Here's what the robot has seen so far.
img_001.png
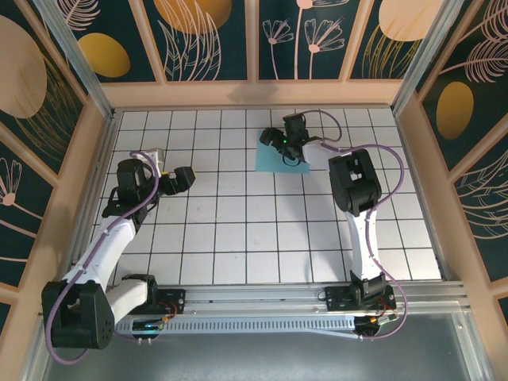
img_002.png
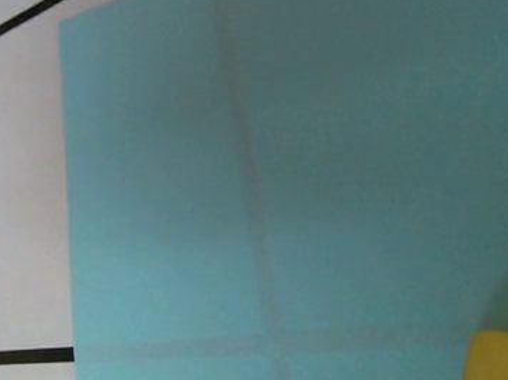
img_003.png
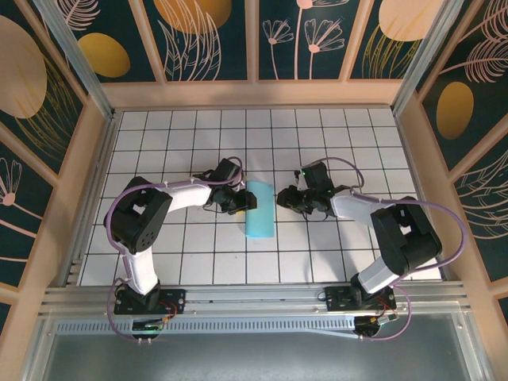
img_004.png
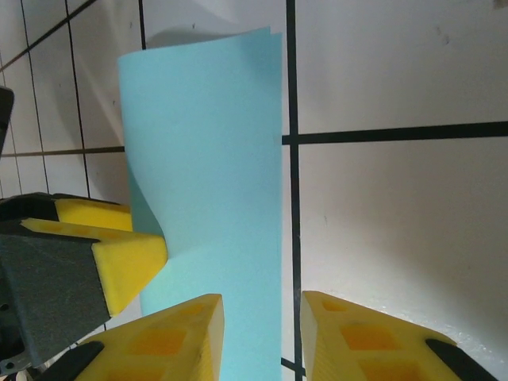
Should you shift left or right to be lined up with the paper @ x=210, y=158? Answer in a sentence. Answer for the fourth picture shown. Horizontally, the paper @ x=210, y=158 is offset from the gripper to the left.
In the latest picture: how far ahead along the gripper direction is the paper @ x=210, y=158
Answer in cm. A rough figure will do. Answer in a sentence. Along where the gripper points, the separation between its tips and the paper @ x=210, y=158 is 7 cm.
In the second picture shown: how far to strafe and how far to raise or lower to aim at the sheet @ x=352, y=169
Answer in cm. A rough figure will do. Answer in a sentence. To point right at the sheet @ x=352, y=169, I need to shift 3 cm to the right and 2 cm up.
